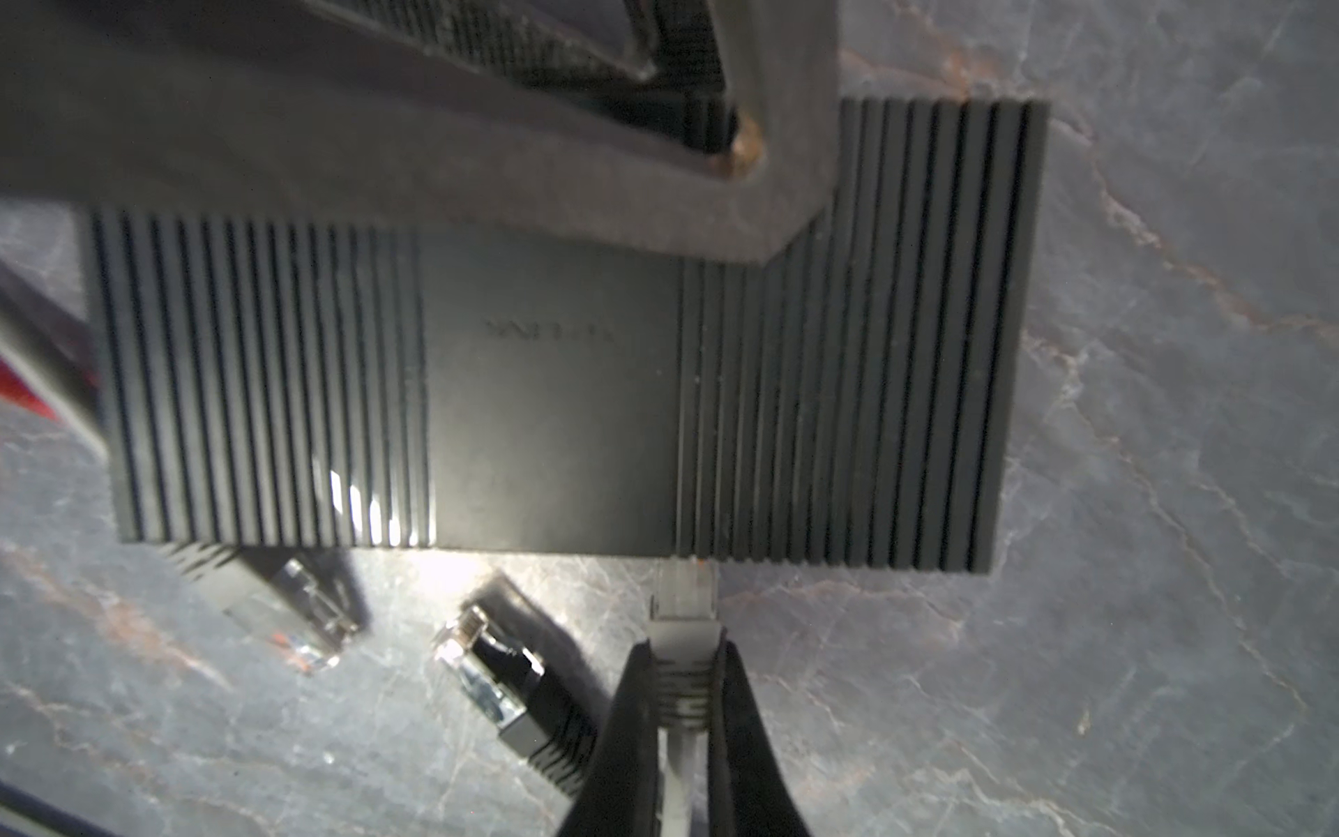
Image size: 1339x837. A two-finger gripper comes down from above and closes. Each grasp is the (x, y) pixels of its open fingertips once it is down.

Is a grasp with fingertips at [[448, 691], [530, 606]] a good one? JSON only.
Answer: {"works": true}

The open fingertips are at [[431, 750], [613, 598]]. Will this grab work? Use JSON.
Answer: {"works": true}

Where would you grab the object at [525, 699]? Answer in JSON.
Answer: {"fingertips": [[474, 727], [575, 635]]}

